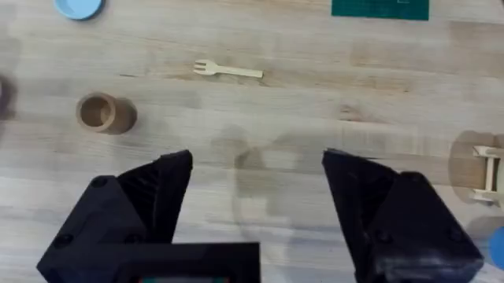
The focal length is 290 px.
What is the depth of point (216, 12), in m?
0.483
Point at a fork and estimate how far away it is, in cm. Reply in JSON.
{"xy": [207, 67], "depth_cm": 47.0}
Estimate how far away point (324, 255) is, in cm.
46.2
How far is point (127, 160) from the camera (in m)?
0.467
